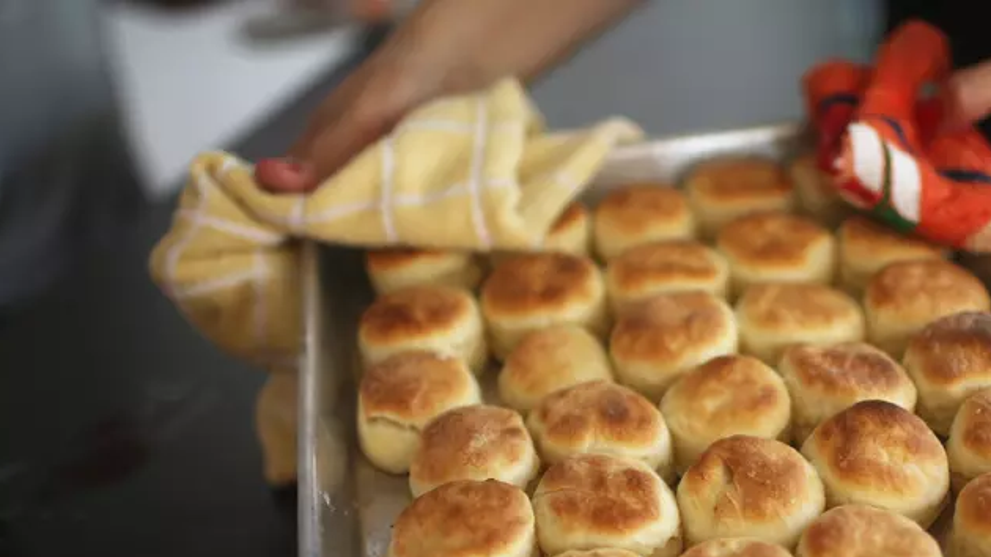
Q: Tell me how far it is between point (x=502, y=446) and the yellow kitchen towel located at (x=372, y=208). Use a full sentence.
A: Going straight from point (x=502, y=446) to the yellow kitchen towel located at (x=372, y=208) covers 16.0 centimeters.
Q: distance point (x=478, y=545) and point (x=611, y=422)
Use a full sentence.
A: The direct distance between point (x=478, y=545) and point (x=611, y=422) works out to 8.7 centimeters.
Q: How far does the yellow kitchen towel located at (x=372, y=208) lie from the point of view of this shot? Use a full sentence.
A: Relative to the camera, the yellow kitchen towel located at (x=372, y=208) sits at a depth of 79.7 centimeters.
